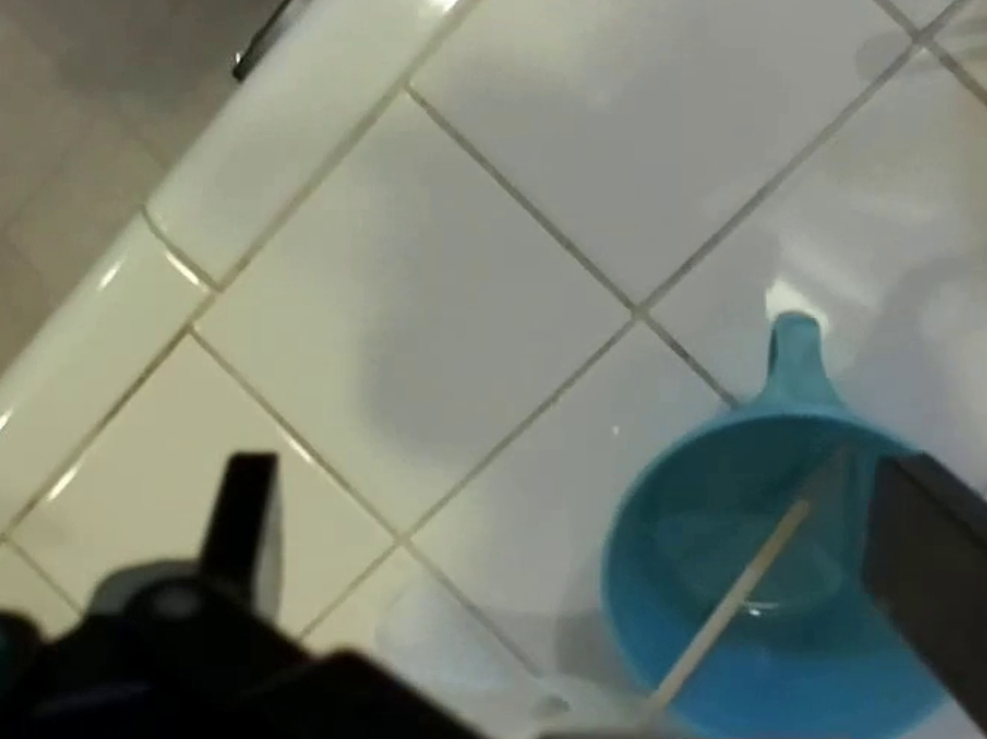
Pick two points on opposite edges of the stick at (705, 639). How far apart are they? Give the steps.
True size ≈ 8.2 cm
Endpoints: (646, 719), (808, 501)
Apparent size = √((808 − 646)² + (719 − 501)²) = 272 px
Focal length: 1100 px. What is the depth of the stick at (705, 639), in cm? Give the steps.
Distance from the camera = focal length × true size / apparent size = 1100 × 8.2 / 272 = 33.2 cm
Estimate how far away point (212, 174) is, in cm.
36.8
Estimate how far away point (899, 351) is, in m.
0.332
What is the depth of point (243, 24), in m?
1.288
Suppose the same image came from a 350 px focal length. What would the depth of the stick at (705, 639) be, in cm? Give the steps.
Distance from the camera = focal length × true size / apparent size = 350 × 8.2 / 272 = 10.6 cm
